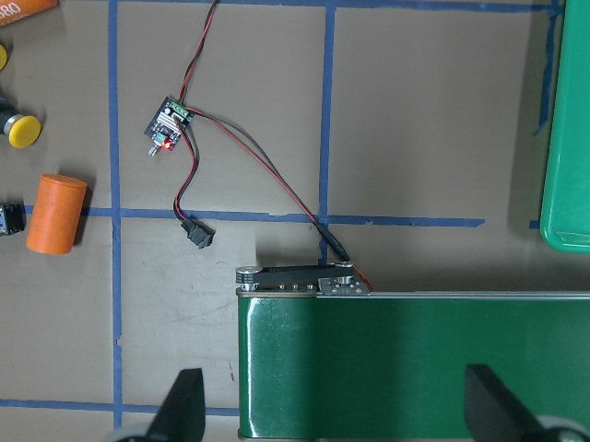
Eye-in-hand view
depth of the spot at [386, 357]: 433 mm
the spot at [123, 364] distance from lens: 514 mm
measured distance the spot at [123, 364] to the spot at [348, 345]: 277 mm
